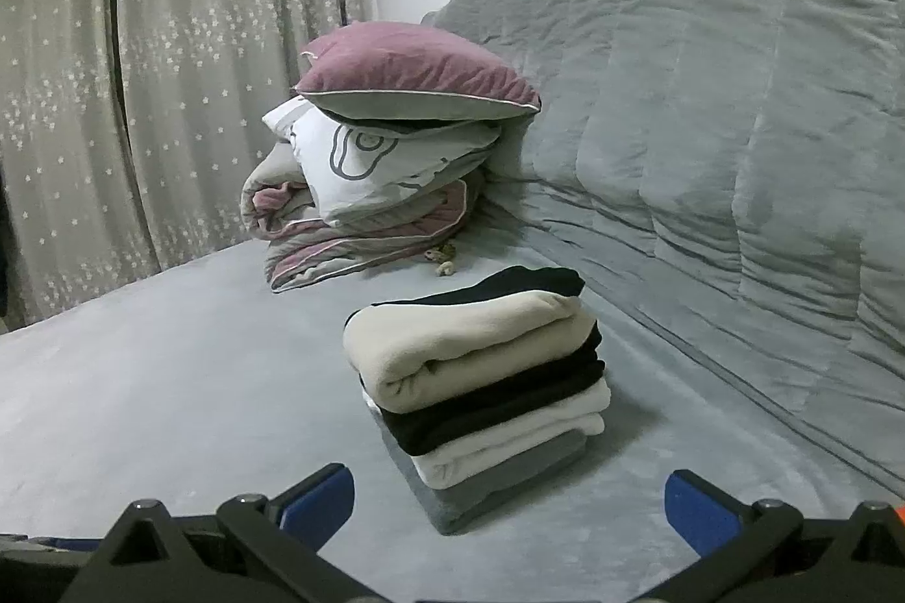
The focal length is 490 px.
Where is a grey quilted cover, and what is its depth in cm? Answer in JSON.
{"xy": [772, 150], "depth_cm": 37.3}
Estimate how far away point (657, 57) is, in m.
0.500
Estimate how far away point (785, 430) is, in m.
0.390
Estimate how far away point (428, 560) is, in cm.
35.0
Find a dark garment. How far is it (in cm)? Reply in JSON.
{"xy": [419, 431], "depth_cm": 34.4}
